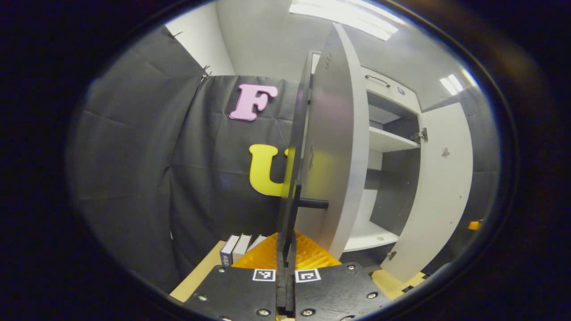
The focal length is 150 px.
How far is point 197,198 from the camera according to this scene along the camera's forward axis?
0.57m

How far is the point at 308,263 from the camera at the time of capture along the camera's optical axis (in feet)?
0.23

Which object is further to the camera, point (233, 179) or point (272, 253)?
point (233, 179)

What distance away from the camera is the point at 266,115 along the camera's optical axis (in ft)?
1.97

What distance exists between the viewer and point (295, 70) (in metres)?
0.88

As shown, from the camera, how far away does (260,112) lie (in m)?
0.60

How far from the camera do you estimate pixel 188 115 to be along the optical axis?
0.57 metres

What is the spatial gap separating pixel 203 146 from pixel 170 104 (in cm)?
34.4

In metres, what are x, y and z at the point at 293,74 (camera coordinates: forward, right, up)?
(0.881, 0.070, 0.757)

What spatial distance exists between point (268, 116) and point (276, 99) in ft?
0.34

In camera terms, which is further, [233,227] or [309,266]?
[233,227]

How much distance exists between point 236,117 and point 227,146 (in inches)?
5.98

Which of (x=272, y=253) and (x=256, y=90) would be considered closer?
(x=272, y=253)

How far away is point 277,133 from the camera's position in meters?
0.60

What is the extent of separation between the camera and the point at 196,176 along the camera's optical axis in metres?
0.57

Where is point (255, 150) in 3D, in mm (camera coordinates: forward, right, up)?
(571, -118, 57)

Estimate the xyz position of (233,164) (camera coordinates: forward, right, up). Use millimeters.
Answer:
(590, -220, -6)

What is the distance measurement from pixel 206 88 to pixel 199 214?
74.5 centimetres

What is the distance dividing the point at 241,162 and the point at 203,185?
222 mm

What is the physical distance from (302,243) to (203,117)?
27.91 inches

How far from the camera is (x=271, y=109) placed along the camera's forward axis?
602mm
